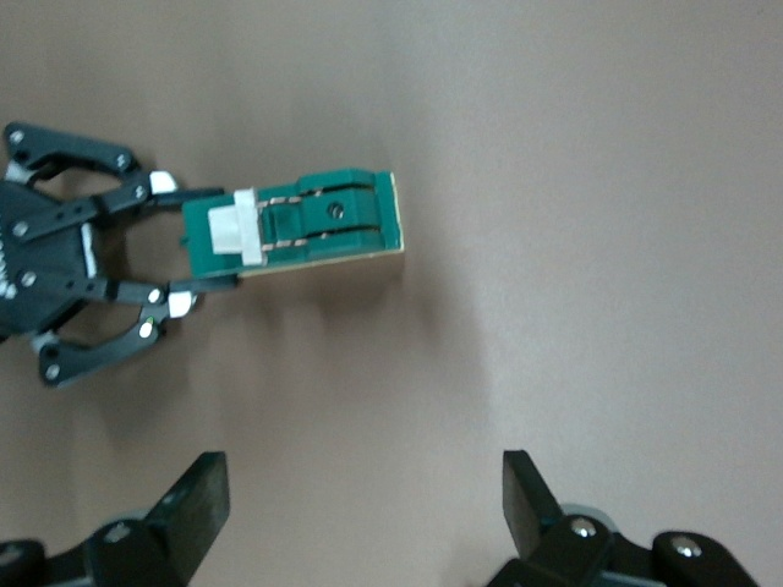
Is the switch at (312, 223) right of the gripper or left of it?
left
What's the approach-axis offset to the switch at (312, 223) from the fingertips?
90 mm
